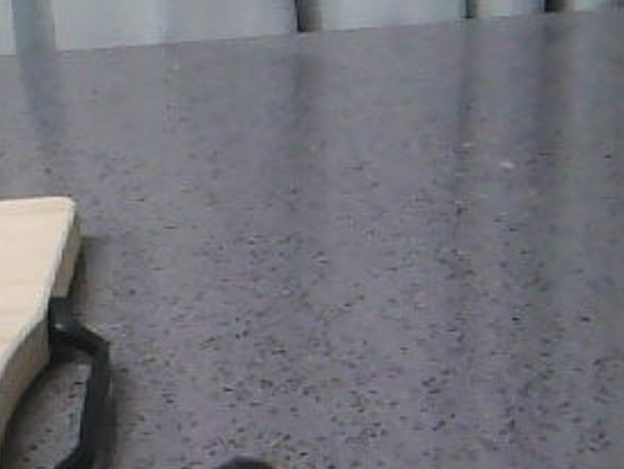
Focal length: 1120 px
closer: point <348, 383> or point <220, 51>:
point <348, 383>
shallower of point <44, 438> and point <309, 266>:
point <44, 438>
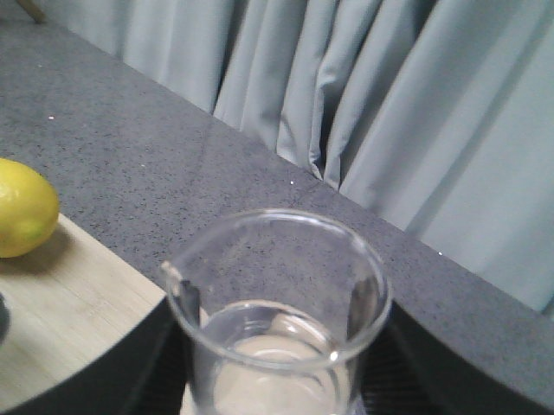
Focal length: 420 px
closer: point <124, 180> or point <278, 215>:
point <278, 215>
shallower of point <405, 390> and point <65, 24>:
point <405, 390>
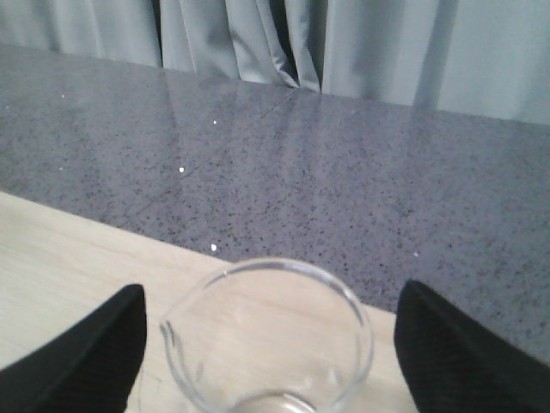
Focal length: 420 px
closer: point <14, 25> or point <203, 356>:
point <203, 356>
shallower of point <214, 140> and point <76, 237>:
point <76, 237>
